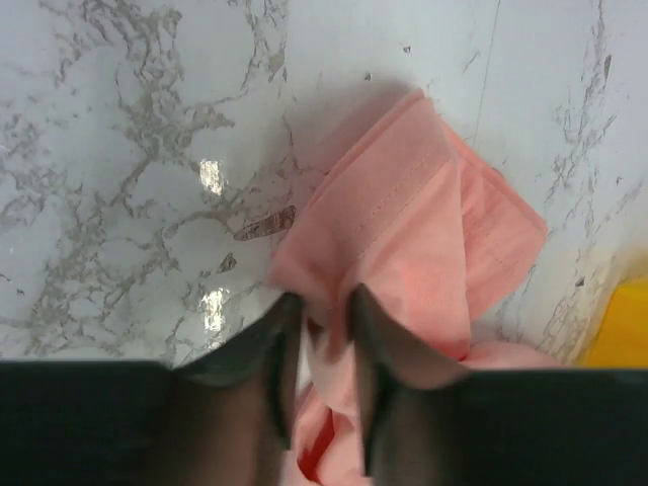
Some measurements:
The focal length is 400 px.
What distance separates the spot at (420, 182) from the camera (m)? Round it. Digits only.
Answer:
0.15
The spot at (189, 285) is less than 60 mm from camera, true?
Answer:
nope
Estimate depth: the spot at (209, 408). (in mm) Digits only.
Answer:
45
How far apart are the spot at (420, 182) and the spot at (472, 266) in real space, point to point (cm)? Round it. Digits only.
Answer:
7
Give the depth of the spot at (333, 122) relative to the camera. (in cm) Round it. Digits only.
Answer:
16
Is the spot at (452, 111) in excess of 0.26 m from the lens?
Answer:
nope
